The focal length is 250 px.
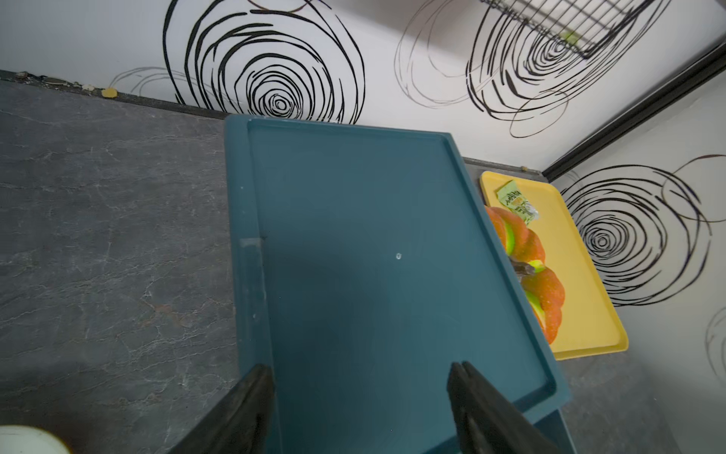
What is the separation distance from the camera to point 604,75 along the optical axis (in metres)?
0.506

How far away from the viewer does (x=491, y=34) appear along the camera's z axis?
0.414m

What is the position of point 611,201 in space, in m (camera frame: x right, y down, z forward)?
(0.622, -0.065, 0.626)

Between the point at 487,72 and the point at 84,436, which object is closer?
the point at 84,436

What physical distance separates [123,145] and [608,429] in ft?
2.836

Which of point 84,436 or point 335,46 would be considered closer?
point 84,436

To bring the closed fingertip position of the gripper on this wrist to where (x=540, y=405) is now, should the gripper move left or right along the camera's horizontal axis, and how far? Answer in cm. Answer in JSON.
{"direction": "right", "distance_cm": 10.5}

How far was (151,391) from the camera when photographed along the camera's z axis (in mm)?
257

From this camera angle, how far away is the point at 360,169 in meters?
0.179

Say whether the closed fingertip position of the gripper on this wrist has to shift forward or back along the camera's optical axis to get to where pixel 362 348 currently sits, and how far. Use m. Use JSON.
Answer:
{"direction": "forward", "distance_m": 0.034}

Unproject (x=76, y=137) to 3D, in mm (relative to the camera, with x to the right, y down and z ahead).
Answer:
(-372, -114, 332)

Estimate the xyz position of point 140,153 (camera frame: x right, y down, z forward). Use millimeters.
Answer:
(-305, -98, 351)

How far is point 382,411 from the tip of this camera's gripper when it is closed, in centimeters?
4.0

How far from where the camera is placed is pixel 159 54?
0.369 m

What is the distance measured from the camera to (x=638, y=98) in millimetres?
568

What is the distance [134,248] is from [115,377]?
0.424 ft

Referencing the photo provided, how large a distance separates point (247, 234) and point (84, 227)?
309 mm

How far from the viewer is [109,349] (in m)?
0.259

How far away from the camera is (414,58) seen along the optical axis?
1.404ft

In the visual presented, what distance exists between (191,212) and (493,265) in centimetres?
36.5

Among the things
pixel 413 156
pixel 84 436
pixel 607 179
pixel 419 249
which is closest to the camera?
pixel 419 249

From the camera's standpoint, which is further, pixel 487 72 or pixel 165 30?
pixel 487 72

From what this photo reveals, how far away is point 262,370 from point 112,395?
11.10 inches

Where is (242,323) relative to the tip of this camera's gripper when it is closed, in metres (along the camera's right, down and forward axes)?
(-0.053, -0.011, 0.019)

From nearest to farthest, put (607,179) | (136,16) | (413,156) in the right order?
(413,156) → (136,16) → (607,179)

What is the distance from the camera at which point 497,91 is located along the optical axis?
1.658 feet

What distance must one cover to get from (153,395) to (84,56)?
1.426ft
